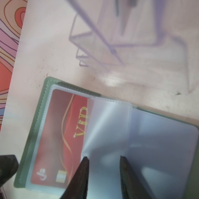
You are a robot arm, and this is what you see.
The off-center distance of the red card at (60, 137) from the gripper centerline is 4 cm to the left.
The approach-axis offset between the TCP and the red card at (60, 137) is 2 cm.
